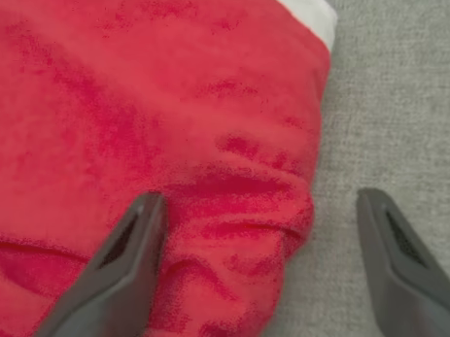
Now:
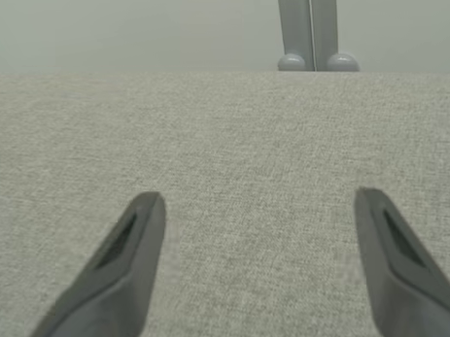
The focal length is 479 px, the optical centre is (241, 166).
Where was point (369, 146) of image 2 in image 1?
out of view
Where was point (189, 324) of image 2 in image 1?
hidden
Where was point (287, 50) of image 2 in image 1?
out of view
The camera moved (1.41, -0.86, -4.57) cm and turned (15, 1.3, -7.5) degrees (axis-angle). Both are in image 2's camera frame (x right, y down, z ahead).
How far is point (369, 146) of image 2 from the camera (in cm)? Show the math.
Same point in image 1: out of view, so can't triangulate
Depth by eye ≈ 22.1 cm
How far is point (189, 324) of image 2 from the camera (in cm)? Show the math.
Same point in image 1: hidden, so can't triangulate
Depth by eye ≈ 15.6 cm
